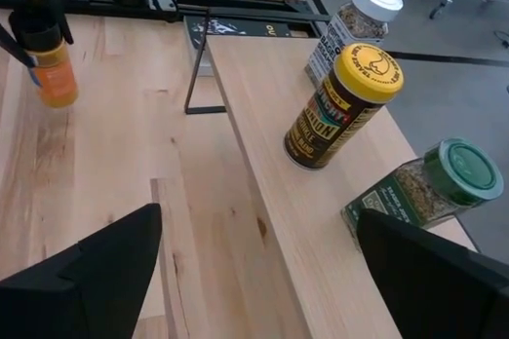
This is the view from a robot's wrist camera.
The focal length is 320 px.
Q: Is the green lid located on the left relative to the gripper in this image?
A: no
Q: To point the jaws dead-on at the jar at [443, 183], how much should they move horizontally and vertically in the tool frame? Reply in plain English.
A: The alignment correction needed for the jar at [443, 183] in the gripper's frame is 0.118 meters right and 0.021 meters down.
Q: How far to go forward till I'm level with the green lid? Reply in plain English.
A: Along the tool axis, the green lid sits beyond the tool tip by 0.077 meters.
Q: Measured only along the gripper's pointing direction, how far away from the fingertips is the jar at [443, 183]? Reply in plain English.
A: The fingertips would draw even with the jar at [443, 183] after a forward move of 0.080 meters.
